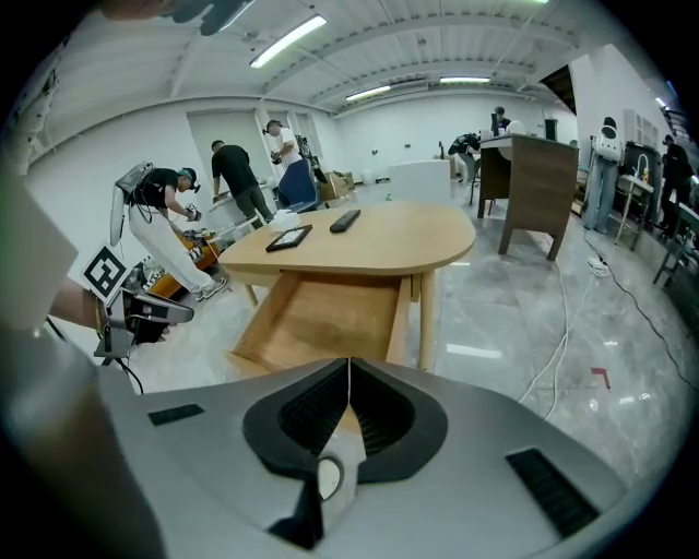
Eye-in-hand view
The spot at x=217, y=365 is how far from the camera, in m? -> about 0.659 metres
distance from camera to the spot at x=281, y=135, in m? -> about 1.715 metres
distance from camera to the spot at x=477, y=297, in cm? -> about 67.6 centimetres
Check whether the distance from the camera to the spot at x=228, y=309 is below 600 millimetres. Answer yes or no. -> no
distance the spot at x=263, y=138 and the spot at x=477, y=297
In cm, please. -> about 437.4 centimetres
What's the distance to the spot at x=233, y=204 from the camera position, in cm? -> about 192.8 centimetres
